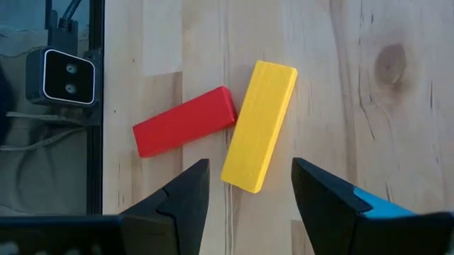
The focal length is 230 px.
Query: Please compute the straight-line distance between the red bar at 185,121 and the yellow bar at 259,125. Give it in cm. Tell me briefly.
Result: Approximately 6.0 cm.
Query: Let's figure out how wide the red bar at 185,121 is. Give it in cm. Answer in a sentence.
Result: My estimate is 3.1 cm.
